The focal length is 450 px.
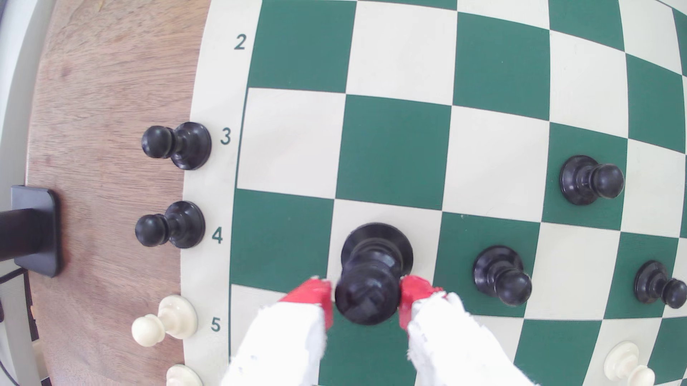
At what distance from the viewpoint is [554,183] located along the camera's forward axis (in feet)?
0.483

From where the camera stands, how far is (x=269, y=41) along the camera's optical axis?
153mm

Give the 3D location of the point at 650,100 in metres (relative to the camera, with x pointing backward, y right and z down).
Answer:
(-0.140, 0.121, -0.042)

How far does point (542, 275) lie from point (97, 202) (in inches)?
7.42

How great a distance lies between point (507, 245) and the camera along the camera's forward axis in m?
0.150

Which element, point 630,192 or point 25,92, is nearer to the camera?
point 630,192

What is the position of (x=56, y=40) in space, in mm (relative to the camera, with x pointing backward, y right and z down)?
(-163, -165, -88)

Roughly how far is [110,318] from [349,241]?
12.4 centimetres

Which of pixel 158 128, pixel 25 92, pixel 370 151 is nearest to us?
pixel 158 128

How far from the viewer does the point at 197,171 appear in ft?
0.521

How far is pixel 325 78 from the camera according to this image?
152 millimetres

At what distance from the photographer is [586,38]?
5.57 inches

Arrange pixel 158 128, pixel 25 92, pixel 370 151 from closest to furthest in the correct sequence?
pixel 158 128 → pixel 370 151 → pixel 25 92

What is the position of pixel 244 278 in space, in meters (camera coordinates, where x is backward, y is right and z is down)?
(-0.160, -0.044, 0.029)

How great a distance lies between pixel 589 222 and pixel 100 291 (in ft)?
0.698

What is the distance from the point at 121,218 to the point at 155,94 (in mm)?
55

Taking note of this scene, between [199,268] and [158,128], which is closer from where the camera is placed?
[158,128]

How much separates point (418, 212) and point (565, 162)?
5.8cm

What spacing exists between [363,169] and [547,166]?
67mm

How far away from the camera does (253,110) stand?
0.509 feet

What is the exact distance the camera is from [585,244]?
14.8 centimetres

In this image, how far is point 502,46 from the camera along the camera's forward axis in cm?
14.5

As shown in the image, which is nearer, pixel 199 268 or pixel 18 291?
pixel 199 268
